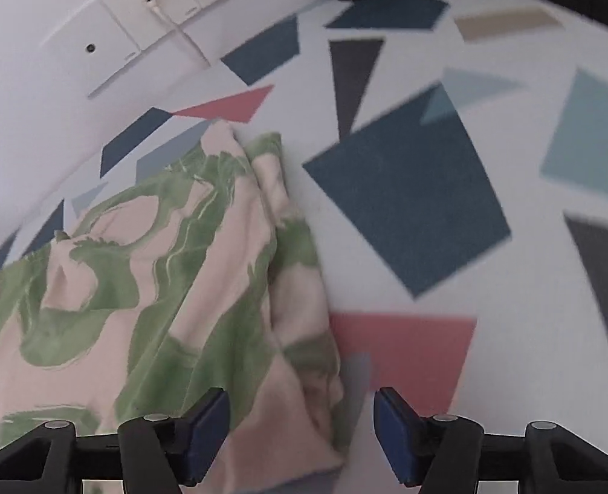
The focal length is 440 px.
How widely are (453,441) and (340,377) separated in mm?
130

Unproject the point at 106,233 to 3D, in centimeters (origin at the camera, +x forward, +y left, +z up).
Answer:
(35.8, 16.6, 1.4)

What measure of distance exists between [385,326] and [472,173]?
10.4 centimetres

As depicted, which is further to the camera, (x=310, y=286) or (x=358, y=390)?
(x=310, y=286)

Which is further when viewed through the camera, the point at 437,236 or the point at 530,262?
the point at 437,236

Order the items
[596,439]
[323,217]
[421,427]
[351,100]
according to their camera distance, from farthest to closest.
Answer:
1. [351,100]
2. [323,217]
3. [596,439]
4. [421,427]

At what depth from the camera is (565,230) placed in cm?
20.0

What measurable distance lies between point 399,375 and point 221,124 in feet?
0.871

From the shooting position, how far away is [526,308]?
188 millimetres

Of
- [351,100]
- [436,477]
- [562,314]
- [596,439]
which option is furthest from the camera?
[351,100]

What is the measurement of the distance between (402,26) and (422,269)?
26.5cm

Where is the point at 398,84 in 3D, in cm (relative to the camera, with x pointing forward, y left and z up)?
(32.6, -7.2, 12.5)

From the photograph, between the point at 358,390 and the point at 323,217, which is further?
the point at 323,217

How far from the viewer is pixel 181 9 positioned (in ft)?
1.516

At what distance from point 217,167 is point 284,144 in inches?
2.11

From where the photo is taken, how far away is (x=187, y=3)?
460mm

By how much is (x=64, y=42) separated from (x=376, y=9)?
0.345 m

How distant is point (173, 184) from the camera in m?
0.348

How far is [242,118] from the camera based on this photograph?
0.395 metres

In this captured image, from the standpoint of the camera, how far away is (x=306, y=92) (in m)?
0.372

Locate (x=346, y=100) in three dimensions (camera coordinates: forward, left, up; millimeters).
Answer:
(341, -33, 115)

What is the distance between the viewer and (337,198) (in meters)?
0.281

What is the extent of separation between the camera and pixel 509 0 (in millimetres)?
339
